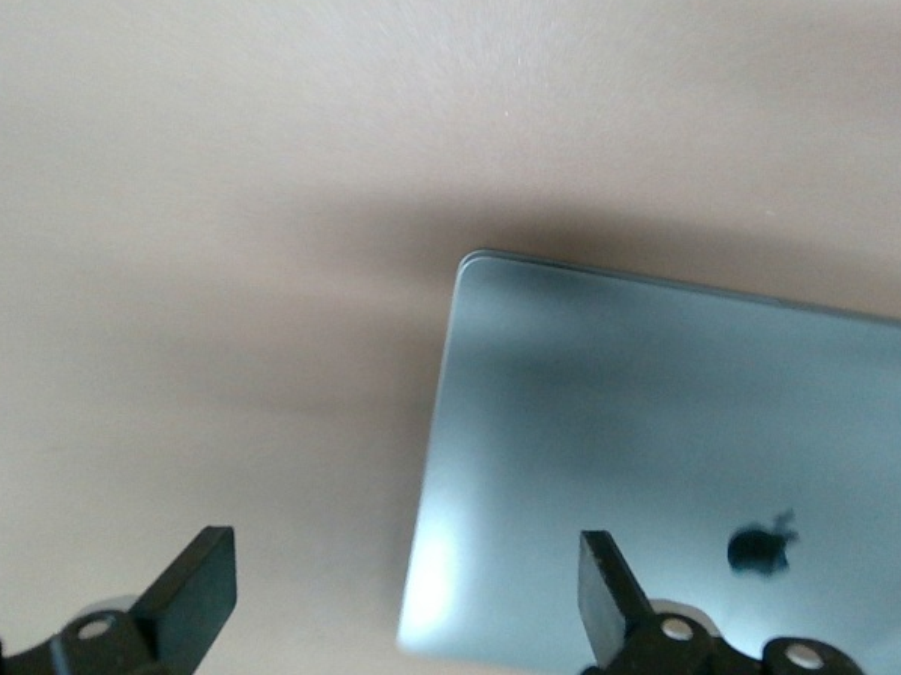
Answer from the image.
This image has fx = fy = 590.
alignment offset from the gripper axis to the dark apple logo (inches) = 6 to the right and 2 down
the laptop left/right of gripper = right
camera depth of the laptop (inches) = 9
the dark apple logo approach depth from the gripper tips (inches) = 4
